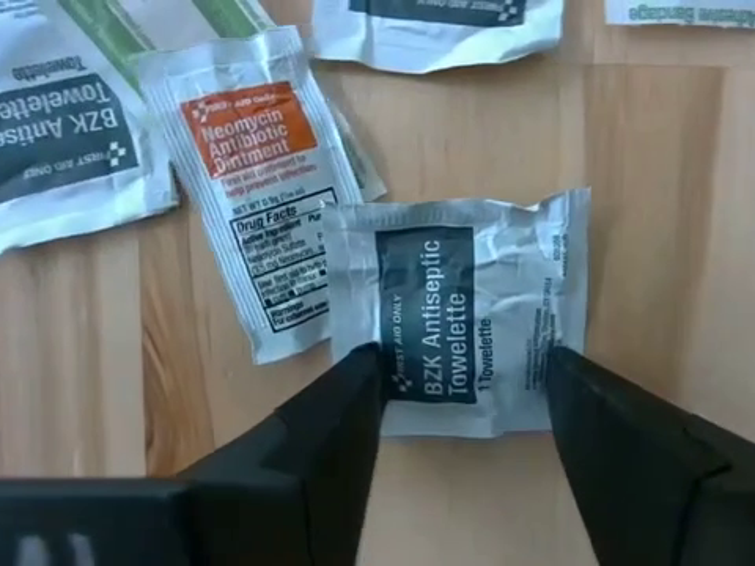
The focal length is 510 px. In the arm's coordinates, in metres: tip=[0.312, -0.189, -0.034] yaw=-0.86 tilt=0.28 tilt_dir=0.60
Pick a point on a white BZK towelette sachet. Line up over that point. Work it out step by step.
White BZK towelette sachet: at (455, 307)
Where the gripper would land: (465, 376)
Error right in the image ≈ -0.003 m
Error up in the image ≈ 0.015 m
Image right, in the arm's axes = (cos(yaw), sin(yaw)) = (cos(-0.86), sin(-0.86)) = (0.652, -0.758)
Image up, in the arm's axes = (-sin(yaw), cos(yaw)) = (0.758, 0.652)
Move = error right * image right + error up * image up = -0.003 * (0.652, -0.758) + 0.015 * (0.758, 0.652) = (0.009, 0.012) m
New position = tip + move = (0.312, -0.189) + (0.009, 0.012) = (0.321, -0.177) m
Length of the move = sqrt(0.009^2 + 0.012^2) = 0.015 m
Lined up before moving (within 0.02 m)? 0.015 < 0.02, so yes
